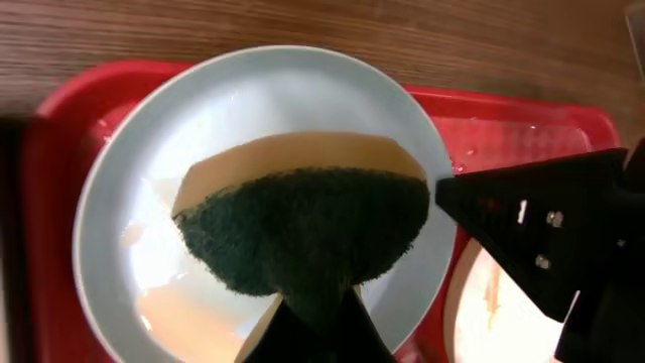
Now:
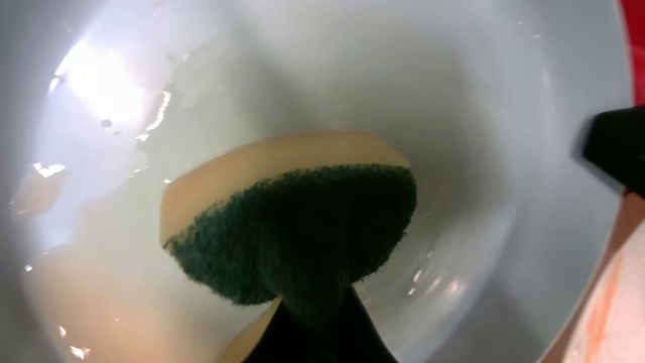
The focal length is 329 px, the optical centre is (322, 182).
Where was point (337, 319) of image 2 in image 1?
on the gripper
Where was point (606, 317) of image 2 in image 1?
[499, 295]
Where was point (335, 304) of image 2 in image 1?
on the gripper
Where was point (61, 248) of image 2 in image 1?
[162, 286]
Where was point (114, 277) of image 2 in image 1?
[188, 299]
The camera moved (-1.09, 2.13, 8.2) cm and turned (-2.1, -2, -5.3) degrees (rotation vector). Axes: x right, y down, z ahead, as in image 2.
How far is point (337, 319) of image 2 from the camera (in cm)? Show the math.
Same point in image 1: it moves with the camera, so can't triangulate
Depth ≈ 7.3 cm
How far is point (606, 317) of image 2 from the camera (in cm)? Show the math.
Same point in image 1: (499, 295)
Lens distortion: small
Without the rotation = (499, 295) rotated by (2.1, 2, 5.3) degrees = (501, 300)
Disparity in x = 501 - 606 = -105 px
Pixels from centre = 501 - 322 = 179 px
Depth = (focal length * move right - pixels from centre * move ahead) / disparity = (329 * (-1.09) - 179 * 8.2) / (-105) = (-358.61 - 1467.8) / (-105) = -1826.41 / (-105) = 17.4 cm
